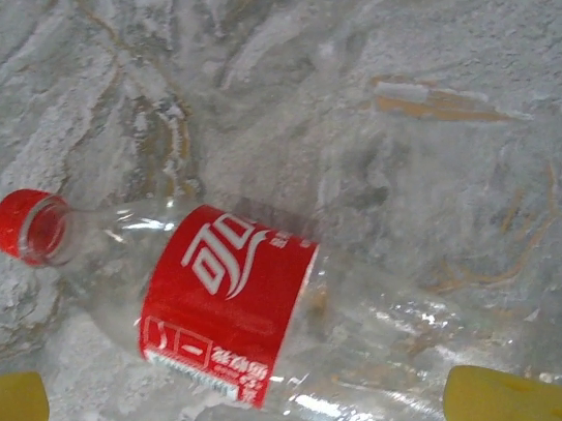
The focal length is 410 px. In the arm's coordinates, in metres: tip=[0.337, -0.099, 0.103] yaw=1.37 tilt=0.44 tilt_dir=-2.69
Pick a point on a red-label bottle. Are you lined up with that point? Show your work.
Red-label bottle: at (220, 303)
Spot straight below the gripper: (270, 348)
Gap right in the image ≈ -0.016 m
Gap up in the image ≈ 0.012 m
Image right, in the arm's axes = (cos(yaw), sin(yaw)) = (cos(1.37), sin(1.37)) = (0.199, 0.980)
Image up, in the arm's axes = (-sin(yaw), cos(yaw)) = (-0.980, 0.199)
Move = gap right × image right + gap up × image up = -0.016 × (0.199, 0.980) + 0.012 × (-0.980, 0.199) = (-0.015, -0.013) m
New position = tip + move = (0.337, -0.099) + (-0.015, -0.013) = (0.322, -0.112) m
Distance to move = √((-0.015)² + (-0.013)²) = 0.01985 m
Lined up (within 0.02 m)? 0.01985 < 0.02, so yes
